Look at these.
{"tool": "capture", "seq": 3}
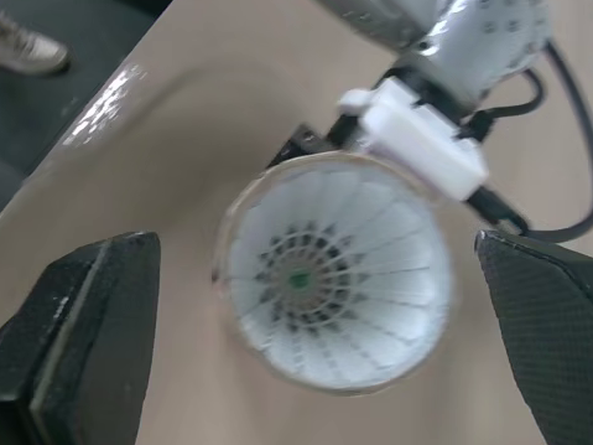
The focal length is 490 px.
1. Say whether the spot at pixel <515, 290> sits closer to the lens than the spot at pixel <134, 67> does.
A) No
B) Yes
B
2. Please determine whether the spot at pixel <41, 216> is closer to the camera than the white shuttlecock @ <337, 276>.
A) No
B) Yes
A
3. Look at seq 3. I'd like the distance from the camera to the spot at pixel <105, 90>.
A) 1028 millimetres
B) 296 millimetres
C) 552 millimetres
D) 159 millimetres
B
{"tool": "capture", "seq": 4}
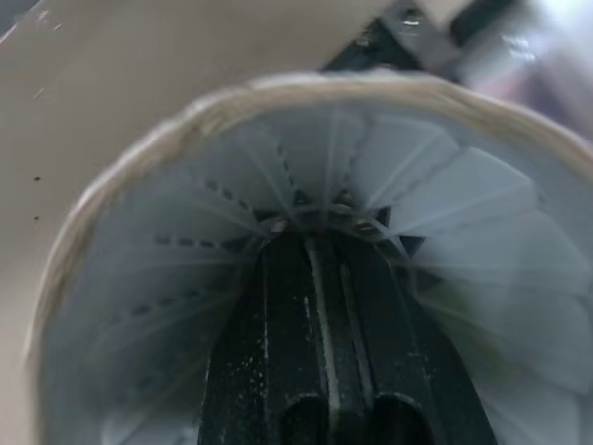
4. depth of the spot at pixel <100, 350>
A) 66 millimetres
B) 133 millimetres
A
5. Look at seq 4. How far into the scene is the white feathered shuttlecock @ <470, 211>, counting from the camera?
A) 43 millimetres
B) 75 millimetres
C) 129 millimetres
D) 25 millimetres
B
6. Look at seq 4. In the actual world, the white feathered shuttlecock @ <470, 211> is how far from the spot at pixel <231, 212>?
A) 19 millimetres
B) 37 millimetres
B
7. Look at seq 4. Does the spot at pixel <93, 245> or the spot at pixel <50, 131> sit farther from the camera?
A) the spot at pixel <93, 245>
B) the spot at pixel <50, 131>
B
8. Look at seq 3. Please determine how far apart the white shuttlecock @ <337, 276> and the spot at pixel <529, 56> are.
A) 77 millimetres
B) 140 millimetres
B
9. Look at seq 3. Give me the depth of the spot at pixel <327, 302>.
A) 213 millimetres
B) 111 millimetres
A
